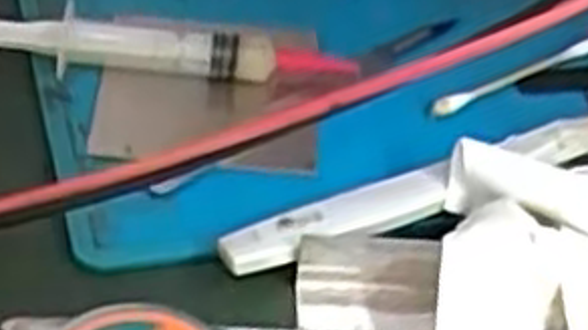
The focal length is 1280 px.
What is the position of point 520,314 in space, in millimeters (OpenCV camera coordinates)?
(58, 38, 329)

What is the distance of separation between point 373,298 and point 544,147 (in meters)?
0.069

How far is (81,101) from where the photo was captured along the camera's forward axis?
389 mm

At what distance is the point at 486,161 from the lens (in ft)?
1.158

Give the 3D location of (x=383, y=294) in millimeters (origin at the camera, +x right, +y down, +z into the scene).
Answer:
(24, 34, 342)

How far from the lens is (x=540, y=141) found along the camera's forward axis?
1.204 feet

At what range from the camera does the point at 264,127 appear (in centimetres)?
31.6

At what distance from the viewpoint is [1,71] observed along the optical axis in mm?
393

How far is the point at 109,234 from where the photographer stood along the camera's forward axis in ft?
1.136

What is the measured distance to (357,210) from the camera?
349 millimetres

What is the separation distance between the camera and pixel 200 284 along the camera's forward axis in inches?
13.38

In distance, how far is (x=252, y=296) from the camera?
337 millimetres

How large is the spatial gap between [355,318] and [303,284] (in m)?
0.016

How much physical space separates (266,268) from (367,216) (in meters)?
0.032

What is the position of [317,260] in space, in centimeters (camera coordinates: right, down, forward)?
(0.6, 2.5, 33.9)

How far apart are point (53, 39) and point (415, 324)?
14.0 centimetres
